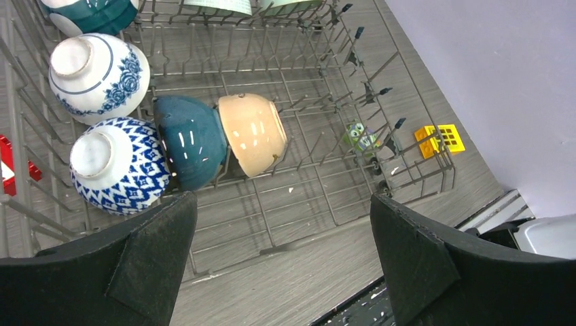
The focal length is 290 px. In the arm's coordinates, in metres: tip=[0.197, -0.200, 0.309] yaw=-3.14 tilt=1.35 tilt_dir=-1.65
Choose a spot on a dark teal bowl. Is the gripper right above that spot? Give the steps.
Dark teal bowl: at (187, 120)
Spot straight below the gripper: (204, 268)
Gap right in the picture ≈ -0.055 m
Gap up in the picture ≈ 0.135 m
Picture right, in the arm's axes = (cos(yaw), sin(yaw)) = (cos(-3.14), sin(-3.14)) = (-1.000, -0.002)
Picture up, in the arm's axes = (-sin(yaw), cos(yaw)) = (0.002, -1.000)
Move = gap right × picture right + gap up × picture up = -0.055 × (-1.000, -0.002) + 0.135 × (0.002, -1.000) = (0.055, -0.135) m
Target = tip + move = (0.197, -0.200) + (0.055, -0.135) = (0.252, -0.335) m
Distance to move = √(0.055² + (-0.135)²) = 0.146 m
Lined up (within 0.02 m)? 0.146 ≥ 0.02, so no
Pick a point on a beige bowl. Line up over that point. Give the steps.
Beige bowl: at (255, 132)
Spot straight below the gripper: (204, 268)
Gap right in the picture ≈ 0.025 m
Gap up in the picture ≈ 0.147 m
Picture right, in the arm's axes = (cos(yaw), sin(yaw)) = (cos(-3.14), sin(-3.14)) = (-1.000, -0.002)
Picture up, in the arm's axes = (-sin(yaw), cos(yaw)) = (0.002, -1.000)
Move = gap right × picture right + gap up × picture up = 0.025 × (-1.000, -0.002) + 0.147 × (0.002, -1.000) = (-0.025, -0.147) m
Target = tip + move = (0.197, -0.200) + (-0.025, -0.147) = (0.172, -0.347) m
Distance to move = √((-0.025)² + (-0.147)²) = 0.149 m
Lined up already (within 0.02 m)? 0.149 ≥ 0.02, so no
